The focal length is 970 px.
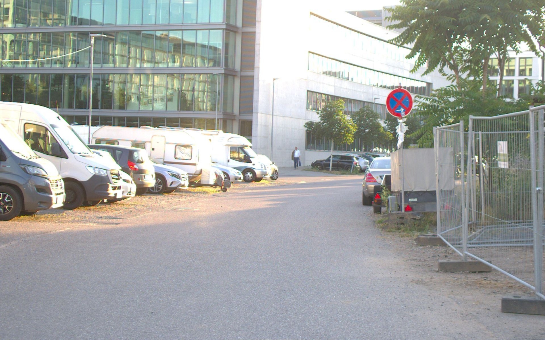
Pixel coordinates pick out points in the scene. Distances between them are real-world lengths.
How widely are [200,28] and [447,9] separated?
57.6 meters

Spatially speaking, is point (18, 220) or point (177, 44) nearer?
point (18, 220)

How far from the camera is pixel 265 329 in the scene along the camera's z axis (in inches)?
330

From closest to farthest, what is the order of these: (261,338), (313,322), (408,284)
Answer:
(261,338) < (313,322) < (408,284)

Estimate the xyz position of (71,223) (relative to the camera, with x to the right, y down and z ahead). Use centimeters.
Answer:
(-407, 115, 1989)

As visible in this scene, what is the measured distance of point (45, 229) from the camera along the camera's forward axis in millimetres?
17743

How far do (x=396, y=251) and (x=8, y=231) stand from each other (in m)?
6.60

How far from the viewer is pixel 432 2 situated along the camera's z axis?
1996 cm

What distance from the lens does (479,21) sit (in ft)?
65.6

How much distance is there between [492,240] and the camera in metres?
16.5

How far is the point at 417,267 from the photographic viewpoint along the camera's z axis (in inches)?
520

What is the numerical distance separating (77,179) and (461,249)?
12851 mm

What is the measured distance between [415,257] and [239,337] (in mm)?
6843

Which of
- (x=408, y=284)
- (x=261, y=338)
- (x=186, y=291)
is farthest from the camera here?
(x=408, y=284)

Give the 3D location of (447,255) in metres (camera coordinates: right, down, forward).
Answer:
(2.69, 1.34, 14.83)

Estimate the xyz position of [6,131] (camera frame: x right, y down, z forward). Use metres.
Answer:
(-5.52, -0.72, 20.33)

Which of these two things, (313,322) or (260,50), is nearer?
(313,322)

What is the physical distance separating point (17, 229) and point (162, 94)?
61646mm

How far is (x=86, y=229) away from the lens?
1817 centimetres

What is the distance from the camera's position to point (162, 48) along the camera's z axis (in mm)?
78297

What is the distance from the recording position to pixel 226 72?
75192 mm

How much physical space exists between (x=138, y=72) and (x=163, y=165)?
1805 inches

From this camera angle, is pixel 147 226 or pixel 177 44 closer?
pixel 147 226
